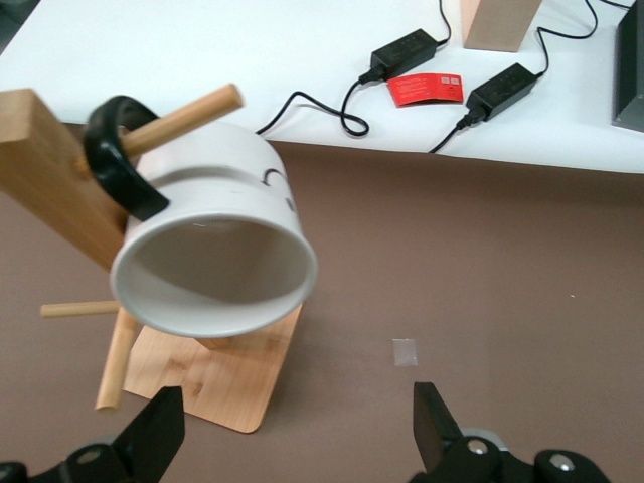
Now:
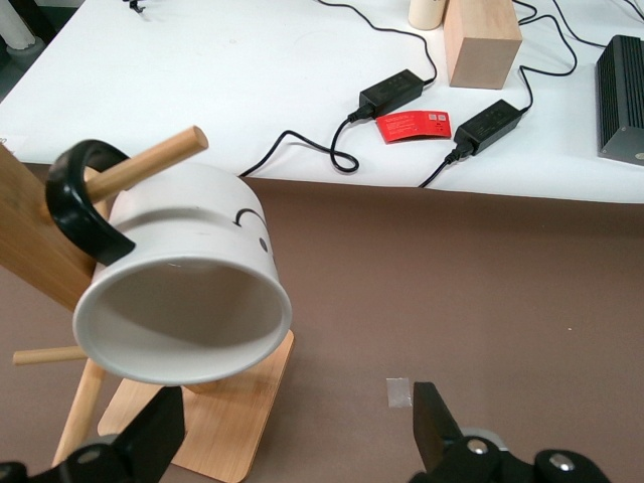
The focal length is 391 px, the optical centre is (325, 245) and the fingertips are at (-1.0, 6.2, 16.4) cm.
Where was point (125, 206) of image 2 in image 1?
[154, 164]
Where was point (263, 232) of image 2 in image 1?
[288, 192]
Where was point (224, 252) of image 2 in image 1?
[256, 210]
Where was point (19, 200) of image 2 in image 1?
[58, 155]
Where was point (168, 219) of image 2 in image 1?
[200, 177]
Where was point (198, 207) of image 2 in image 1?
[227, 166]
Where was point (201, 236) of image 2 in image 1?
[234, 194]
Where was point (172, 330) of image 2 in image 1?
[198, 287]
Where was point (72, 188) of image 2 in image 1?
[111, 144]
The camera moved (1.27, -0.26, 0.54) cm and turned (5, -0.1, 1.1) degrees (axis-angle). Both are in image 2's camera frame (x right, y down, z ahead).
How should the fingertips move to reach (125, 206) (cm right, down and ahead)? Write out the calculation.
In image 1: (154, 164)
Lens distortion: small
Without the rotation = (154, 164) rotated by (-5, 0.1, -1.1) degrees = (156, 202)
Shift in x = 156 - 125 = 31 px
Pixels from centre = 156 - 325 = -169 px
Depth = (focal length · move right - pixels from centre · move ahead) / shift = (391 · 1.27 - (-169) · 0.54) / 31 = (496.57 - (-91.26)) / 31 = 587.83 / 31 = 19.0 cm
Right of the camera = (x - centre x) · depth / focal length = (125 - 325) · 19.0 / 391 = -9.7 cm
Down from the camera = (y - centre y) · depth / focal length = (206 - 245) · 19.0 / 391 = -1.9 cm
From the fingertips = (right, down, depth) - fingertips = (-9.7, -1.9, 19.0) - (-1.0, 6.2, 16.4) = (-8.7, -8.1, 2.6) cm
Would the fingertips close on that exact spot? no
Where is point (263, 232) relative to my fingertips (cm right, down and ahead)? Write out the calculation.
In image 1: (288, 192)
Lens distortion: small
Without the rotation = (288, 192) rotated by (-5, 0.1, -1.1) degrees = (288, 227)
Shift in x = 288 - 263 = 25 px
Pixels from centre = 288 - 325 = -37 px
Depth = (focal length · move right - pixels from centre · move ahead) / shift = (391 · 1.27 - (-37) · 0.54) / 25 = (496.57 - (-19.98)) / 25 = 516.55 / 25 = 20.7 cm
Right of the camera = (x - centre x) · depth / focal length = (263 - 325) · 20.7 / 391 = -3.3 cm
Down from the camera = (y - centre y) · depth / focal length = (232 - 245) · 20.7 / 391 = -0.7 cm
From the fingertips = (right, down, depth) - fingertips = (-3.3, -0.7, 20.7) - (-1.0, 6.2, 16.4) = (-2.3, -6.9, 4.3) cm
Would the fingertips close on that exact spot? no
